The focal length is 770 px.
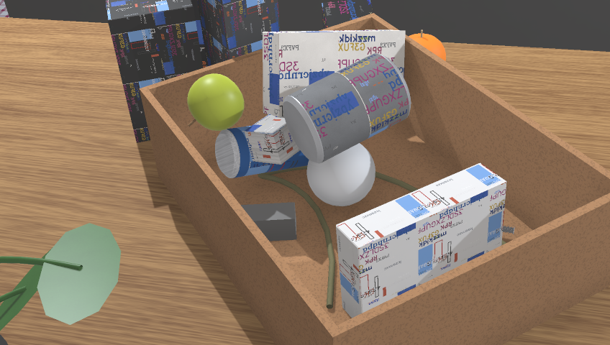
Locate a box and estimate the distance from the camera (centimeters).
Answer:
[419,237], 67.2 centimeters

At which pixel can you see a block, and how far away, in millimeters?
(274, 220), 783 millimeters

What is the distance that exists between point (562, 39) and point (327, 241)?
77.9cm

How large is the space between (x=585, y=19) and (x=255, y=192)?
768 millimetres

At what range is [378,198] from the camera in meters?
0.844

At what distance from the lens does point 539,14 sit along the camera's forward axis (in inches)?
52.82

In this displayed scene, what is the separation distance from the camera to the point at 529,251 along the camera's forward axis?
0.622m

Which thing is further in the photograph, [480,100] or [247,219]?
[480,100]

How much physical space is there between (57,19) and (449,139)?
3.298ft

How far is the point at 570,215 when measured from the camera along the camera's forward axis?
634mm

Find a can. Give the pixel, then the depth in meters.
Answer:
(347,107), 0.736 meters

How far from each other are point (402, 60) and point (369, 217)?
0.895ft

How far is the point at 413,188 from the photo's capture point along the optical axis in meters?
0.845

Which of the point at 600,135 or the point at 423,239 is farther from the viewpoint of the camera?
the point at 600,135

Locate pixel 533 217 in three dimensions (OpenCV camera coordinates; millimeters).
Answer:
(231, 46, 783)

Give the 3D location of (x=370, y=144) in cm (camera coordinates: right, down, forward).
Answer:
(7.9, -3.4, 92.3)

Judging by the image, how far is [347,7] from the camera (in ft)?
3.409

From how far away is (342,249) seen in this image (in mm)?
671

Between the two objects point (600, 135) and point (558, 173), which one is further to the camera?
point (600, 135)

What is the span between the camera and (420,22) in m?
1.401

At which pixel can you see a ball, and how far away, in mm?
(343, 177), 789 mm
